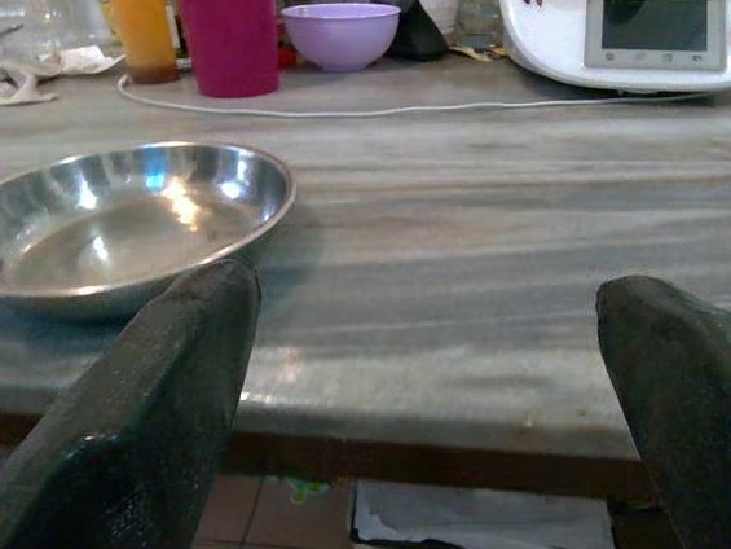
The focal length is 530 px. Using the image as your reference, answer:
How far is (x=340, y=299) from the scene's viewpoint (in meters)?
0.23

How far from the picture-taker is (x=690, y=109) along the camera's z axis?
1.462 ft

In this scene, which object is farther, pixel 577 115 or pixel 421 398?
pixel 577 115

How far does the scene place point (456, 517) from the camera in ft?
2.07

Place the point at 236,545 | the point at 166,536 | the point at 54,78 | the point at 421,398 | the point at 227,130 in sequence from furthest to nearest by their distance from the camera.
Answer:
the point at 236,545 → the point at 54,78 → the point at 227,130 → the point at 421,398 → the point at 166,536

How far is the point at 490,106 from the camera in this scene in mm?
464

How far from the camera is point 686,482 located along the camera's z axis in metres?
0.07

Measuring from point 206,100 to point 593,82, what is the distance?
364mm

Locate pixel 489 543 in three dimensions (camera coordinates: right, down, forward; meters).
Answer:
(0.143, 0.309, 0.612)

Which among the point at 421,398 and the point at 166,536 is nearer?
the point at 166,536

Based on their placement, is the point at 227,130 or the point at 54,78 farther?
the point at 54,78

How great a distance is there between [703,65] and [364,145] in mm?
315

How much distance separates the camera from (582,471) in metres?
0.17

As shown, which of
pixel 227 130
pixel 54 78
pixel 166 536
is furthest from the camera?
pixel 54 78

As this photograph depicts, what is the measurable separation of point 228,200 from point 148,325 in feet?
0.72

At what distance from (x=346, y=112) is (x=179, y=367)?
0.43m

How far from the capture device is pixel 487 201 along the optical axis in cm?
30.5

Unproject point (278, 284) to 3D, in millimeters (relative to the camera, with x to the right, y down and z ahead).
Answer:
(-39, 4, 239)

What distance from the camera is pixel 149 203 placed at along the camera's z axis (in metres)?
0.29

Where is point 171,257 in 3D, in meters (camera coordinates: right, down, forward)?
(-0.093, -0.009, 0.254)

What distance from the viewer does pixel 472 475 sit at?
180mm

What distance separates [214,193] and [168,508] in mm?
239

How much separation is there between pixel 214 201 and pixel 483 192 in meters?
0.16
